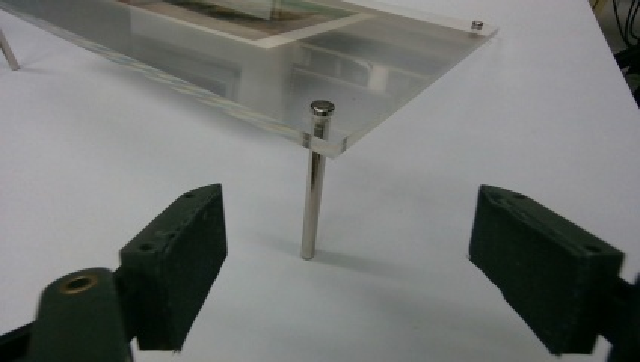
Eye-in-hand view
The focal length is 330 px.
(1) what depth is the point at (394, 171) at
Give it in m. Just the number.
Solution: 0.173
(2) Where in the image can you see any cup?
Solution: can't see any cup
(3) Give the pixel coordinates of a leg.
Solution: (313, 184)
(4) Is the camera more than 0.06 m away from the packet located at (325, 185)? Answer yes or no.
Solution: not in frame
